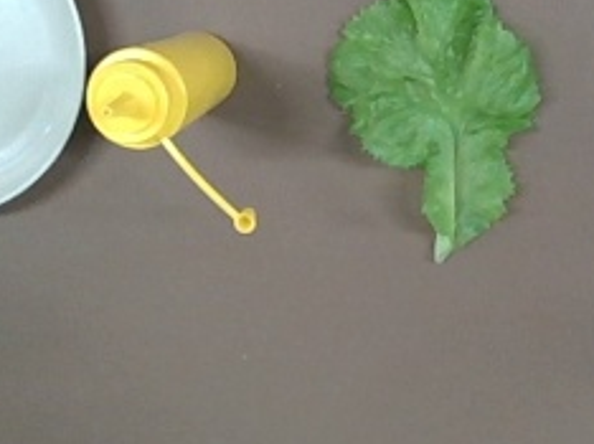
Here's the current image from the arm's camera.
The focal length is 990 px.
**Question:** Which image direction, right or left, takes a centred tool away from the lettuce leaf?
**Answer:** left

**Question:** To centre the lettuce leaf, which direction would be counterproductive to pan, left or right?
**Answer:** left

